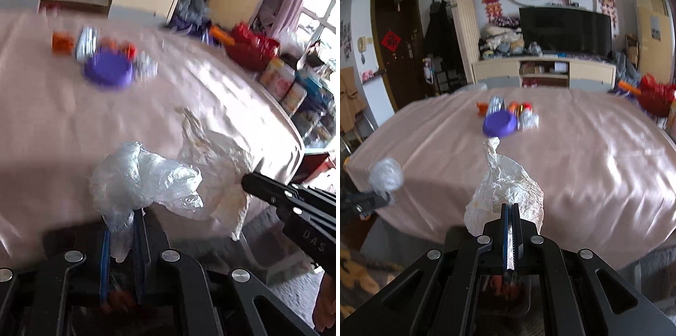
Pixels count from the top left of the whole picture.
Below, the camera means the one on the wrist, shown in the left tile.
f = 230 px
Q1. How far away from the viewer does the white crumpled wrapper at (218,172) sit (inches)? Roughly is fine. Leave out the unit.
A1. 8

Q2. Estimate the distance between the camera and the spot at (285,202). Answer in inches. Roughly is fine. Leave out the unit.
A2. 6

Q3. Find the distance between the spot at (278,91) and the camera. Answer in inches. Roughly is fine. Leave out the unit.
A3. 24

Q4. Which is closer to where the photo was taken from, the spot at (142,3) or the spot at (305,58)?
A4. spot at (305,58)

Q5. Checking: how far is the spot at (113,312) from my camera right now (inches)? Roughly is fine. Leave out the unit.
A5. 16

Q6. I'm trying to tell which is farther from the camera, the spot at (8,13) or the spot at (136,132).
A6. spot at (8,13)

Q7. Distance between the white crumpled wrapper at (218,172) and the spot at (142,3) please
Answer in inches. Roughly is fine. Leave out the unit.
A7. 65

